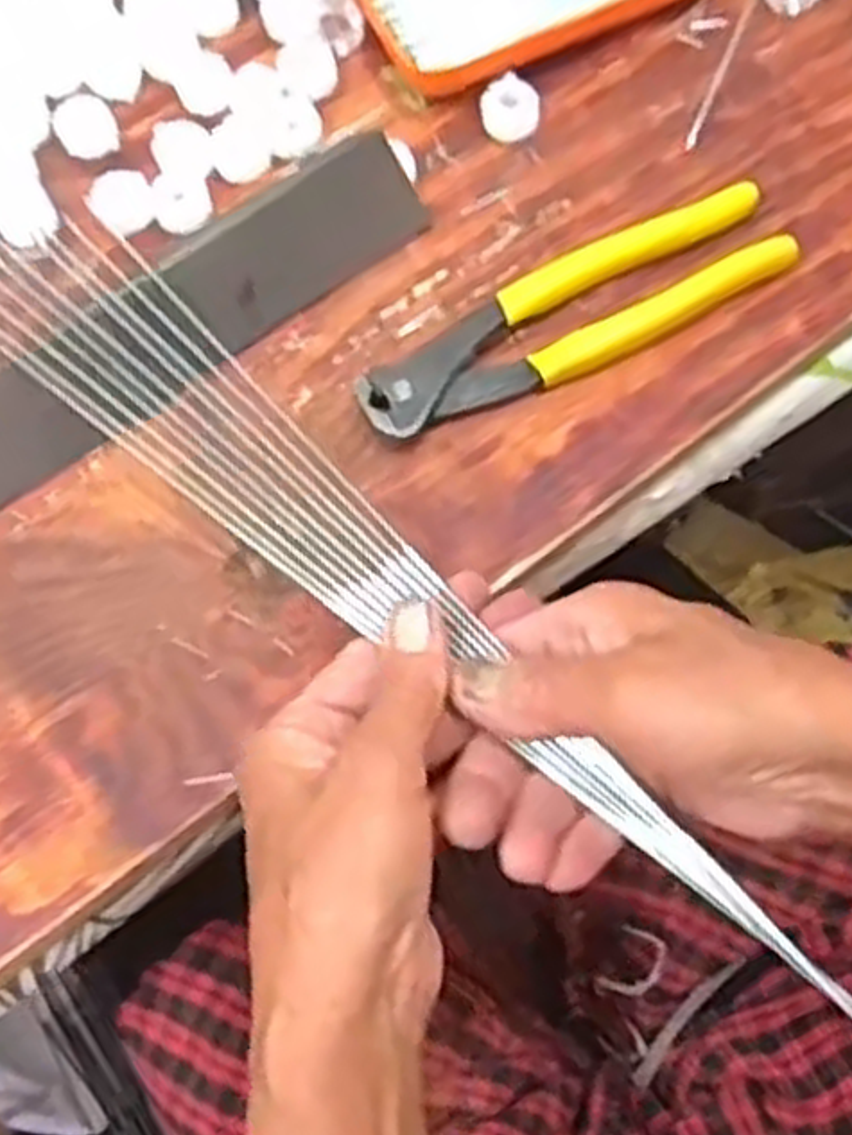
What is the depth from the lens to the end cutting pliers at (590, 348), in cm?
45.1
